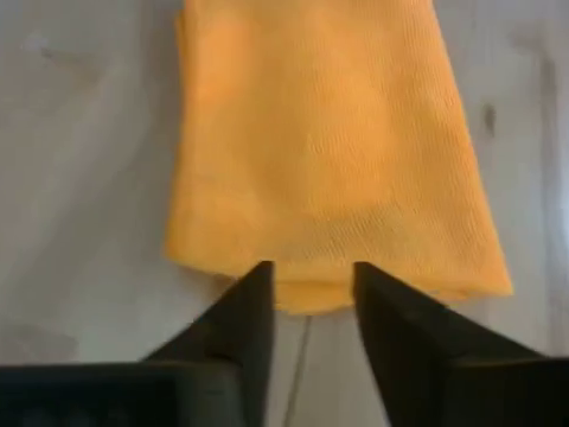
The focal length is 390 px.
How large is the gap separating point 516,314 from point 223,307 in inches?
7.14

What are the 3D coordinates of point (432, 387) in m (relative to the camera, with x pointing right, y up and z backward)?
(0.025, -0.029, -0.064)

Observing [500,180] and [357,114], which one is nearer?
[357,114]

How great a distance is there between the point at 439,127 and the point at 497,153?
0.06 meters

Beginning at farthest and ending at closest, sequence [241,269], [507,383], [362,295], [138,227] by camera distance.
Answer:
[138,227]
[241,269]
[362,295]
[507,383]

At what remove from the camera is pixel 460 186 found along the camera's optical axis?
0.18 m

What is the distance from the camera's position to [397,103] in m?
0.20

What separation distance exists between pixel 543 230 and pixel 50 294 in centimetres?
25.1

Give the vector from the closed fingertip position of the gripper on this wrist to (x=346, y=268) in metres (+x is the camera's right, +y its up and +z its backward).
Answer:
(0.014, -0.004, -0.049)

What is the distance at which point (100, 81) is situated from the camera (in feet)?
0.66

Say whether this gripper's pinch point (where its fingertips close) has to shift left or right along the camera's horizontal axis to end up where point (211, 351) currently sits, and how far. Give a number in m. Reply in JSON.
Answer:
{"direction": "left", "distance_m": 0.022}

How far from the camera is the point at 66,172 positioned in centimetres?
18.1

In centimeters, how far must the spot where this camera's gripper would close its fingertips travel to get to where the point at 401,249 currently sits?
6.7

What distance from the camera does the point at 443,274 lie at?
0.537 feet

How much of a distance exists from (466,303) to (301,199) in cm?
10.1

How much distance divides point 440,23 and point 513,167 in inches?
4.34

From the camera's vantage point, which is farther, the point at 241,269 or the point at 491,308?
the point at 491,308

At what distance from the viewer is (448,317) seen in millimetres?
73

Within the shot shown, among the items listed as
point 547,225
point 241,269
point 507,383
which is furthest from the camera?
point 547,225

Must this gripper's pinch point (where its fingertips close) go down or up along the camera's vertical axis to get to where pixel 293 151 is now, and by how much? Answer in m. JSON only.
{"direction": "up", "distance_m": 0.047}

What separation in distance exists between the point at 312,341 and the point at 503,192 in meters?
0.14

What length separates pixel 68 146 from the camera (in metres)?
0.18

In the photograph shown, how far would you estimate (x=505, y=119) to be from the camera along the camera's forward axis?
0.24 metres

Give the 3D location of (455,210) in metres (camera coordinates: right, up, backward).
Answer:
(0.078, 0.001, -0.176)

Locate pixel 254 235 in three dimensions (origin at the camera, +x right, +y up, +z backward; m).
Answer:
(-0.012, -0.009, -0.161)

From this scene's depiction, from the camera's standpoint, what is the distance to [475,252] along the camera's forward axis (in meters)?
0.17

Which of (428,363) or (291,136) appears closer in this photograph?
(428,363)
